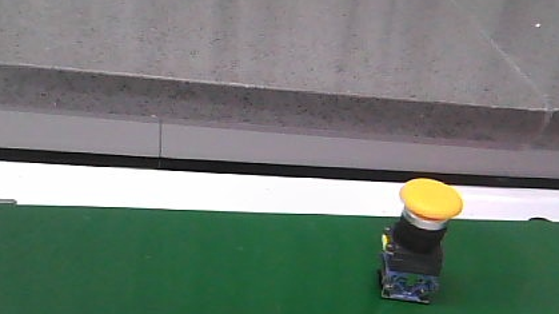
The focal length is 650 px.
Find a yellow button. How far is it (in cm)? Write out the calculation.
Pixel: (431, 199)
Edge pixels: (400, 192), (462, 207)
Apparent span = √((462 − 400)² + (207 − 192)²) = 64 px
Real span ≈ 3.8 cm
Distance = focal length × real span / apparent span = 650 × 3.8 / 64 = 38.6 cm
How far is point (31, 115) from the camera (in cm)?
58.3
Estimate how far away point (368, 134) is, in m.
0.631
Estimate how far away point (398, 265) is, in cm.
40.9
